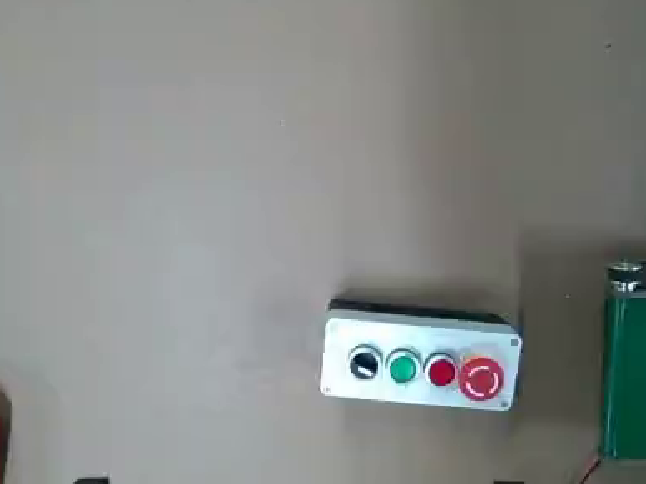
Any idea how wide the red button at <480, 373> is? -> 3.7 centimetres
